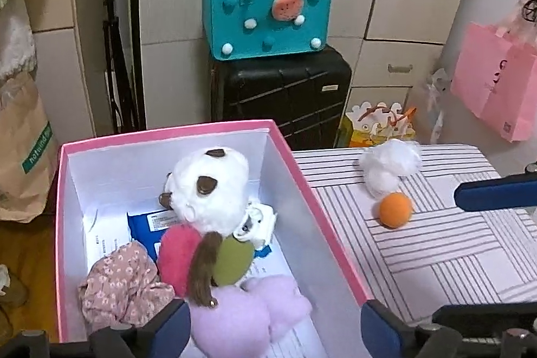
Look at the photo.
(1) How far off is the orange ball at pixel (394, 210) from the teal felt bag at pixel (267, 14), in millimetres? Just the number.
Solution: 633
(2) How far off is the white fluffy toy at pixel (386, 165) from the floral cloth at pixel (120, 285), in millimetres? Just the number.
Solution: 325
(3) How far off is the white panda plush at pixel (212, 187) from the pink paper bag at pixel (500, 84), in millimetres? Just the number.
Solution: 1004
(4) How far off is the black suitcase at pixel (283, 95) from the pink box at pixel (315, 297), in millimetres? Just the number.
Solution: 734
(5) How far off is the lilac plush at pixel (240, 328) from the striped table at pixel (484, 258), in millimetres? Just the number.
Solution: 322
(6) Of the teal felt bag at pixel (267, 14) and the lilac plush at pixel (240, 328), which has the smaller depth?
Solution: lilac plush
